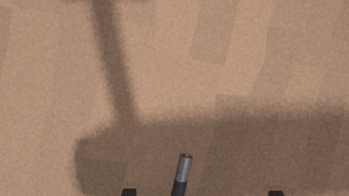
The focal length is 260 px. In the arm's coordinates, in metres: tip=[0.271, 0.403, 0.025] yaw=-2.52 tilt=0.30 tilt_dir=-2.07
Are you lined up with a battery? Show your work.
Battery: pixel (180, 182)
Going straight down, the gripper lands at: (182, 163)
Error right in the picture ≈ -0.002 m
Error up in the picture ≈ -0.015 m
Picture right, in the arm's axes = (cos(yaw), sin(yaw)) = (cos(-2.52), sin(-2.52)) = (-0.813, -0.582)
Picture up, in the arm's axes = (-sin(yaw), cos(yaw)) = (0.582, -0.813)
Move = error right * picture right + error up * picture up = -0.002 * (-0.813, -0.582) + (-0.015) * (0.582, -0.813) = (-0.007, 0.013) m
Goal = tip + move = (0.271, 0.403) + (-0.007, 0.013) = (0.264, 0.416) m
Length of the move = sqrt((-0.007)^2 + 0.013^2) = 0.015 m
Lined up (within 0.02 m)? 0.015 < 0.02, so yes
